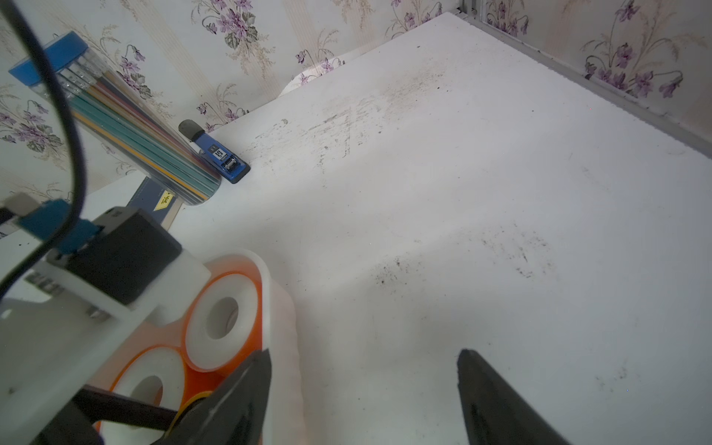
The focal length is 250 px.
Query: Align with the orange-rimmed roll near (223,319): left or right?
Result: left
Query: How much reach is still needed along the approach axis to get level with the orange-rimmed roll near (223,319)?
Result: 9.0 centimeters
